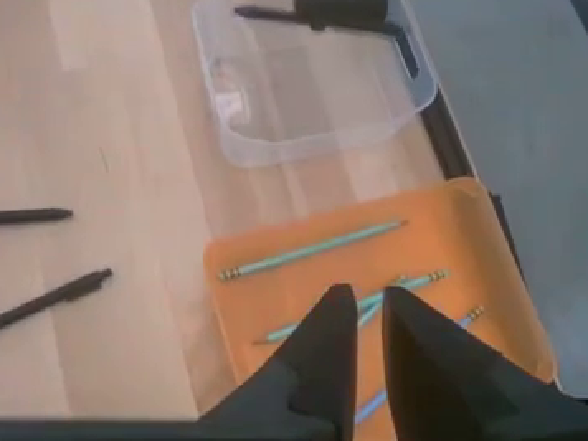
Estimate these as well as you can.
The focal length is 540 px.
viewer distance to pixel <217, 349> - 44.8 cm
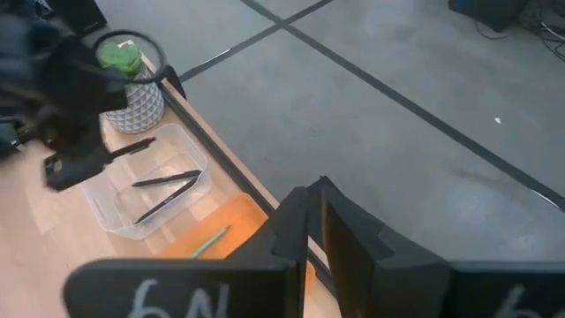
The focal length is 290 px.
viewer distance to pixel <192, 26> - 229.3 cm
